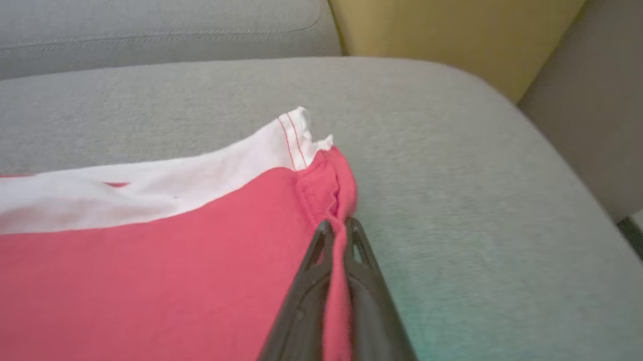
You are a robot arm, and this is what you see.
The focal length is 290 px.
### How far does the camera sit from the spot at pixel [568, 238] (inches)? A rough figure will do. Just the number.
6

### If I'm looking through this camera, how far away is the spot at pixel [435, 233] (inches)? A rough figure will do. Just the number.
6

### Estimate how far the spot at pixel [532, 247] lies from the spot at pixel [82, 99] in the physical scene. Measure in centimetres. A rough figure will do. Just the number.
34

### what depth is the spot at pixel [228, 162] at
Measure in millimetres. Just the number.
177

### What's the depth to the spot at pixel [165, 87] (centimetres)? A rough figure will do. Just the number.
25

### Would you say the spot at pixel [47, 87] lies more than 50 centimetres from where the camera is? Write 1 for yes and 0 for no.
0

